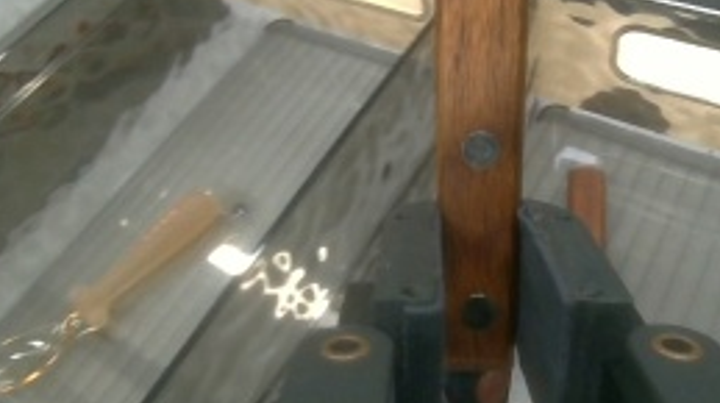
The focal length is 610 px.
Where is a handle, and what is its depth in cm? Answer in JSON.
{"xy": [190, 218], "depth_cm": 29.4}
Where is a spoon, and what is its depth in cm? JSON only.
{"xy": [1, 368], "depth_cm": 27.4}
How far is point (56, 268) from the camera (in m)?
0.30
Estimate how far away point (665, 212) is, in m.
0.28
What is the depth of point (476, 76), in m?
0.08
